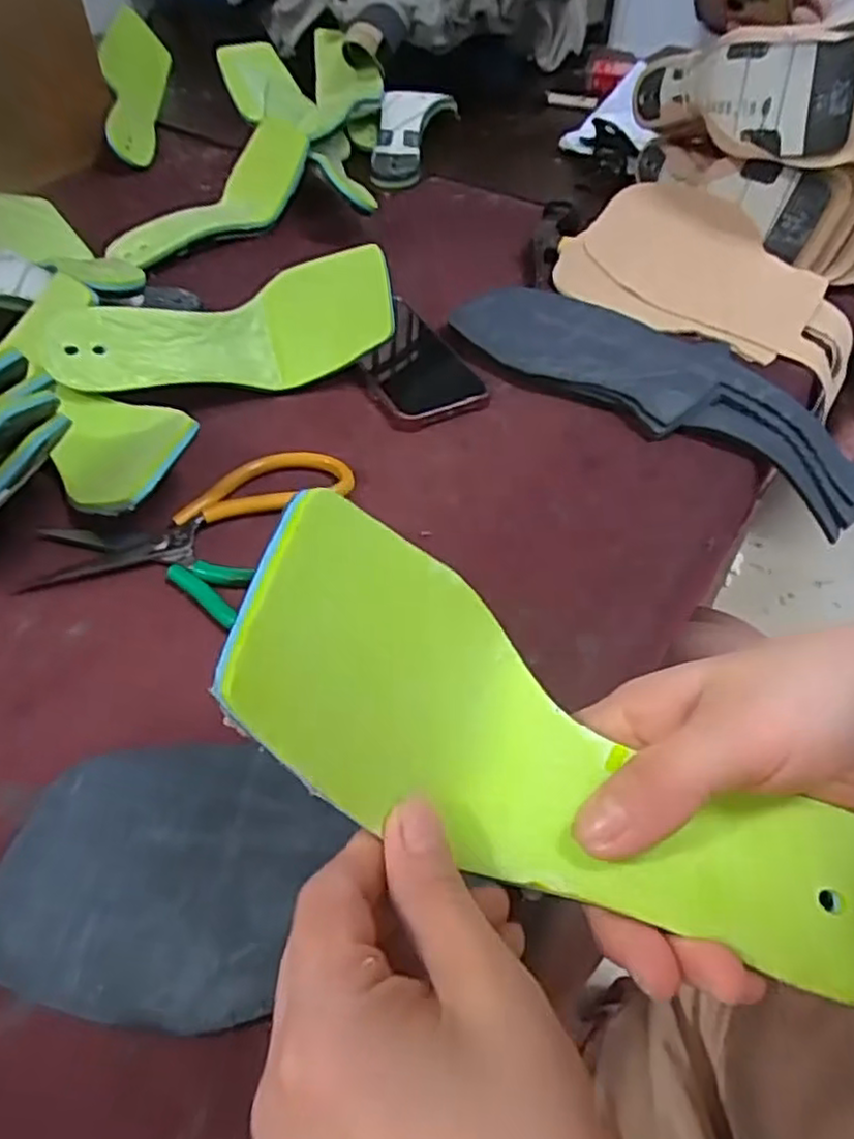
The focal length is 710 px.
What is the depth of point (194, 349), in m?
0.470
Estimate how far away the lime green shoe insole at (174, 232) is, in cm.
66.4
